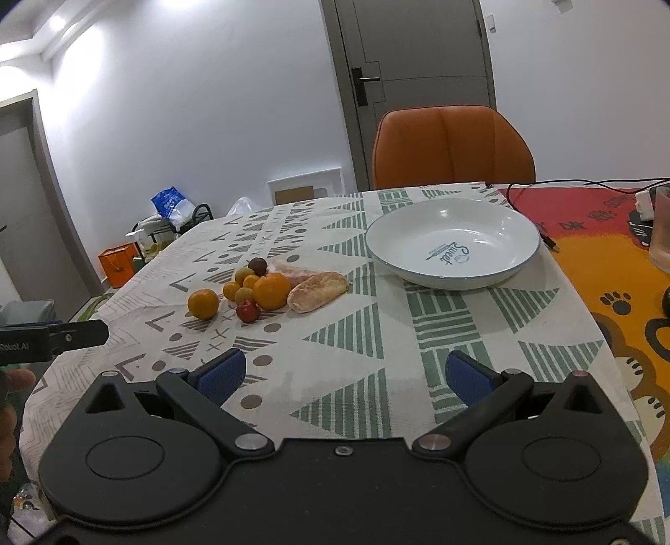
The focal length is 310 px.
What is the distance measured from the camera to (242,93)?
60.82 inches

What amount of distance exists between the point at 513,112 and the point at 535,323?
1525mm

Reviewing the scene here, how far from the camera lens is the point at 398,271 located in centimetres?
29.5

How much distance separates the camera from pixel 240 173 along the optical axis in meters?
1.808

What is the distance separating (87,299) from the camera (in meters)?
2.099

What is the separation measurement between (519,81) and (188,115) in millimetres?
1895

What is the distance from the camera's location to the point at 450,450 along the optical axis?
0.053 meters

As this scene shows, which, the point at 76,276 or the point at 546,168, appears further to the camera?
the point at 76,276

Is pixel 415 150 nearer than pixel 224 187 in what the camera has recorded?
Yes

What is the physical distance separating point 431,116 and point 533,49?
72.5 centimetres

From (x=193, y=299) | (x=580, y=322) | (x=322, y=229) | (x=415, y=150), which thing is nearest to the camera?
(x=580, y=322)

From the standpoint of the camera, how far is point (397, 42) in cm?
133.6

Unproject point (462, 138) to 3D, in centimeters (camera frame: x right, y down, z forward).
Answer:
(33.8, -39.5, 78.7)

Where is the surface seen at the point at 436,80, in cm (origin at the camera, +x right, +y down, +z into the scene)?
(51.1, -109.1, 143.0)

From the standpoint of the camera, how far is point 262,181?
1827 millimetres

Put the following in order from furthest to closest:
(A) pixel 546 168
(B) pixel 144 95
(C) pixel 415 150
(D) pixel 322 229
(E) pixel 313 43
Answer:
(B) pixel 144 95
(E) pixel 313 43
(A) pixel 546 168
(C) pixel 415 150
(D) pixel 322 229

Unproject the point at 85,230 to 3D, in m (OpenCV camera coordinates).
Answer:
(-2.323, -0.418, 2.068)

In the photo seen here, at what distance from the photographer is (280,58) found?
1.429 metres

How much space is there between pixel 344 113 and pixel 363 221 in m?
1.372

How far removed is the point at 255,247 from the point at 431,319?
319 millimetres

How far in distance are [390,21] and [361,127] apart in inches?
26.68

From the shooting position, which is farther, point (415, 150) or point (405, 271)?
point (415, 150)

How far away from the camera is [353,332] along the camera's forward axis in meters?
0.282
